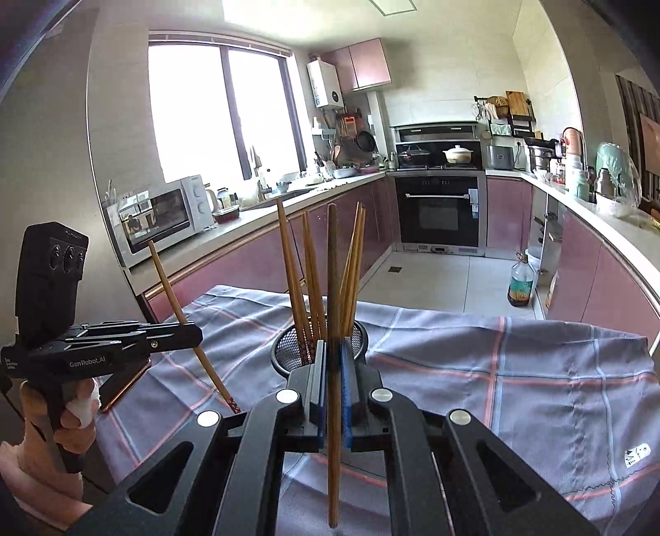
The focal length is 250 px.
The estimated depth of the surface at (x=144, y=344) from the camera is 0.4 feet.
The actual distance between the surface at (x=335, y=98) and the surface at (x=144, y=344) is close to 8.9 feet.
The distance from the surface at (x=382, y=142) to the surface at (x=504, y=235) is 5.1 feet.
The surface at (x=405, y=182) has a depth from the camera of 6.7 feet.
